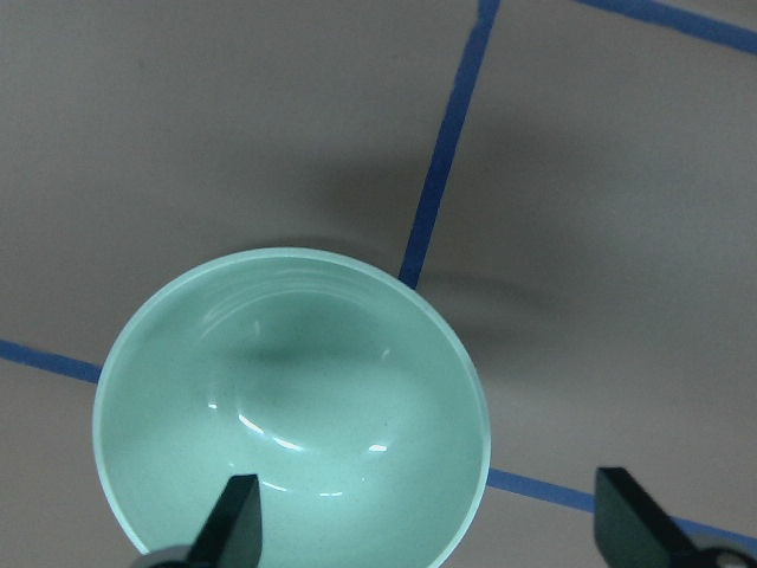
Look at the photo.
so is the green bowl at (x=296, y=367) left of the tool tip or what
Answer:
yes
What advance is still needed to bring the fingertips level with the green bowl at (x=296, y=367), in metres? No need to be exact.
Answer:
about 0.10 m
